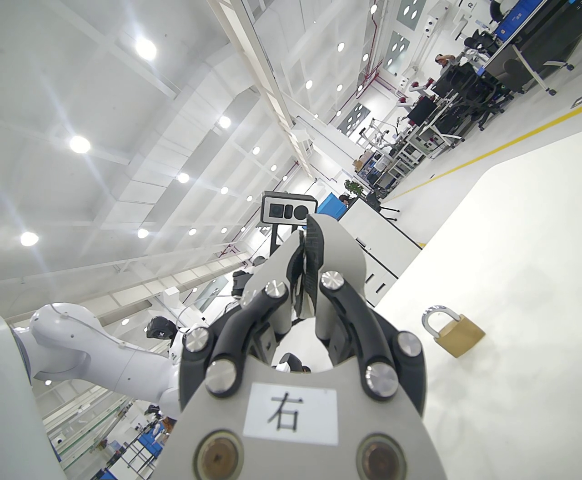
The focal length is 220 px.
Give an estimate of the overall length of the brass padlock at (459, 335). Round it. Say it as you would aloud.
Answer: six centimetres
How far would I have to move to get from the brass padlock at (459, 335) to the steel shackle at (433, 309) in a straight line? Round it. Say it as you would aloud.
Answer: four centimetres
